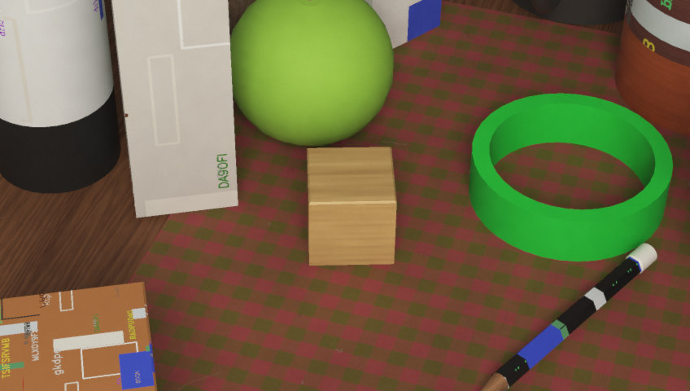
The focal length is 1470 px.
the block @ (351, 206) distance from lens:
63 centimeters
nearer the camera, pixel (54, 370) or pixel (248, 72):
Pixel (54, 370)
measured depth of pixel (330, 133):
69 centimeters
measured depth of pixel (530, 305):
64 centimeters
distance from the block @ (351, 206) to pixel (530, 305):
9 centimeters
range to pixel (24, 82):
65 centimeters
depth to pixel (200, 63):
63 centimeters
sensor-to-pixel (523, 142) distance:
72 centimeters
